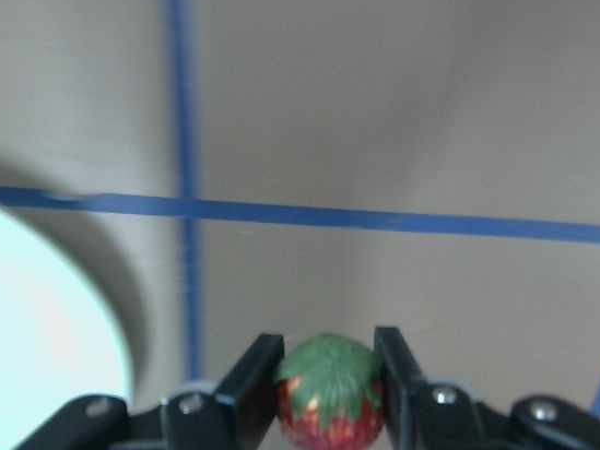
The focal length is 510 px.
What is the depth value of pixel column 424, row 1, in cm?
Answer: Around 20.4 centimetres.
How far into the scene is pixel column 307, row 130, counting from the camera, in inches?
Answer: Around 8.7 inches.
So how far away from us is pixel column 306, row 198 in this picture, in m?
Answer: Around 0.234 metres.
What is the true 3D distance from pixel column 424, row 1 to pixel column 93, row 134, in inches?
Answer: Around 5.8 inches.
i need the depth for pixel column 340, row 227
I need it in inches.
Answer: Around 9.5 inches.
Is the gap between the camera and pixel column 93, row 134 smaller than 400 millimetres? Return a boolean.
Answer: True
